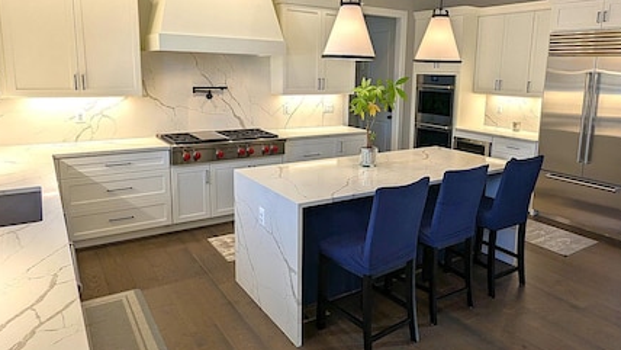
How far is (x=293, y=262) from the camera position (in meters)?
2.64

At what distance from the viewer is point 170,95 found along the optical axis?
15.3ft

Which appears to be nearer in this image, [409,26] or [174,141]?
[174,141]

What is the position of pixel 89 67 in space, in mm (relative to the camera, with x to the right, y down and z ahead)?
(-1916, -944, 3961)

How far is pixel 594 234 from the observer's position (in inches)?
173

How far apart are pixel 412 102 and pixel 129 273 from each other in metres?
4.19

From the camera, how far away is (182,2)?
410 cm

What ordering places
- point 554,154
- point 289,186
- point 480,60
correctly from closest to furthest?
1. point 289,186
2. point 554,154
3. point 480,60

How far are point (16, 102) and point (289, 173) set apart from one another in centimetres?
269

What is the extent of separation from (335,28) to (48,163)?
2334 mm

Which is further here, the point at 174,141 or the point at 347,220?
the point at 174,141

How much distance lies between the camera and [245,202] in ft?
10.1

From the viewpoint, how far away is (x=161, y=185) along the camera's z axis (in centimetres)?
427

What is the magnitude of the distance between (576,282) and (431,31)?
2281mm

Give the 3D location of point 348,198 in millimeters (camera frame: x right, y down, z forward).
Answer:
(229, 131, 2586)

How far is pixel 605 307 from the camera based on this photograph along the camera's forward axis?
3096mm

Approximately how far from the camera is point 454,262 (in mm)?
3791

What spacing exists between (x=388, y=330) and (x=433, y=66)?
162 inches

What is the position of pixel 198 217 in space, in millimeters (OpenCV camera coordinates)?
(-1098, 405, 4524)

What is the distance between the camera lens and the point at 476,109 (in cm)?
578

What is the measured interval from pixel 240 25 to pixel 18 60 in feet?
6.12

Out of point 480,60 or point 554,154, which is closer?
point 554,154

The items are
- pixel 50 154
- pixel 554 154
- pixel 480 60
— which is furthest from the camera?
pixel 480 60
